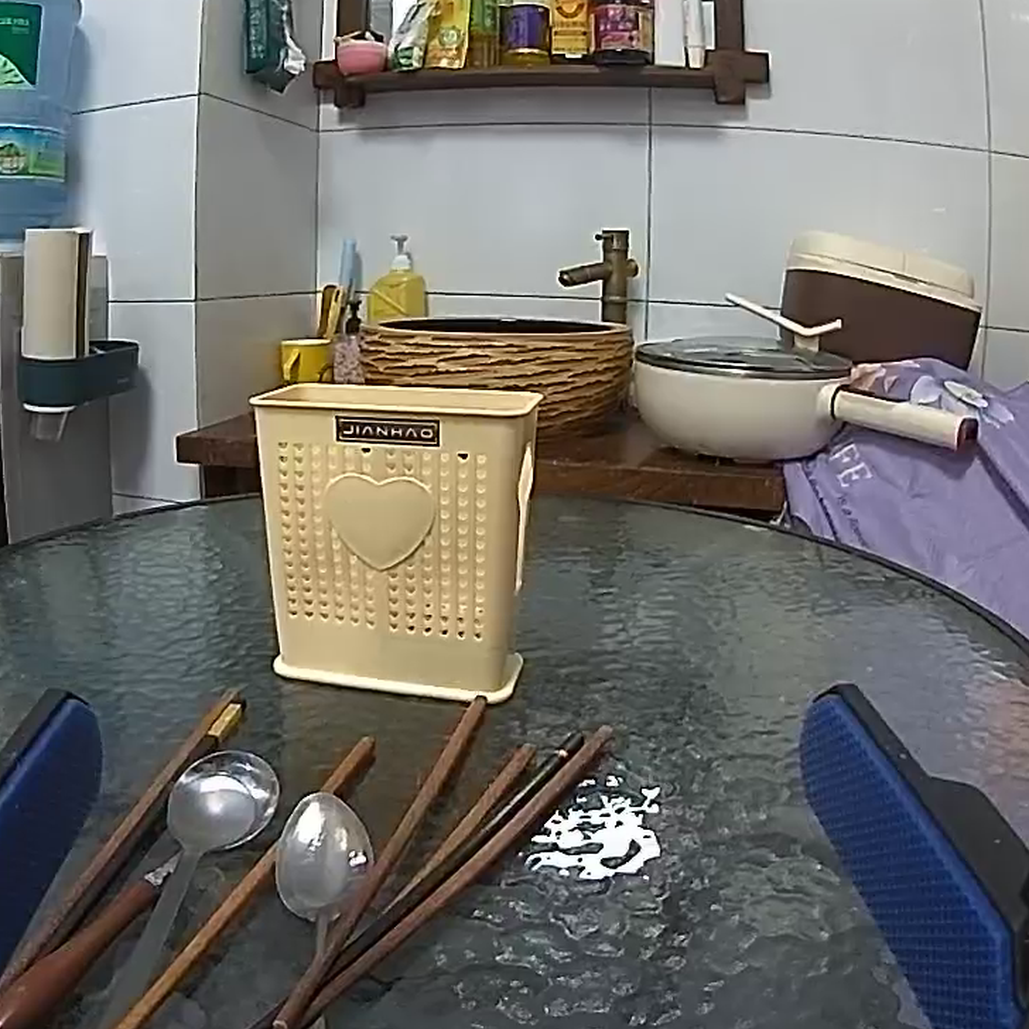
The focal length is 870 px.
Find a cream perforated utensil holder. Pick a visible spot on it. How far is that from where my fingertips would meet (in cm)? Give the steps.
Where the fingertips would meet: pixel (451, 678), depth ≈ 12.9 cm
Cream perforated utensil holder: pixel (399, 543), depth ≈ 43.6 cm
Ahead = object depth - fingertip depth = 43.6 - 12.9 = 30.7 cm
Right of the fingertips ≈ -2.4 cm
Down from the fingertips ≈ 1.6 cm
Straight-line distance = √(ahead² + right² + down²) = √(30.7² + (-2.4)² + 1.6²) = 30.8 cm
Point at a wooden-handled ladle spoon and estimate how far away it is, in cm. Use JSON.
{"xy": [161, 868], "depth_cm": 28.8}
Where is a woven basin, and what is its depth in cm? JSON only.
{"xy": [495, 362], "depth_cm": 105.8}
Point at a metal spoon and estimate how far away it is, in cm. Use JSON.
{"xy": [320, 906], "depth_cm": 27.2}
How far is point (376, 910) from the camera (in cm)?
27.8
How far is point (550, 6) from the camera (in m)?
1.286
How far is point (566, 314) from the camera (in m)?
1.451
